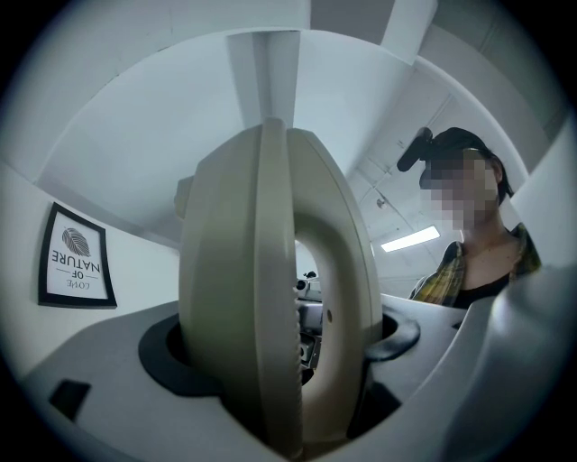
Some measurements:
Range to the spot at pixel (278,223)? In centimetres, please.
6.1cm or so.

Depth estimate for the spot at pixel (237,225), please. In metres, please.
About 0.065m.

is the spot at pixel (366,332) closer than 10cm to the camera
yes

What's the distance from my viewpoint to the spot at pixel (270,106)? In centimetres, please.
Somewhere near 49.9cm.

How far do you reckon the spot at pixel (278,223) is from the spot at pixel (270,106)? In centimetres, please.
Just about 71.0cm.

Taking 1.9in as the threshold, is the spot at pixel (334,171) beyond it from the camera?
yes

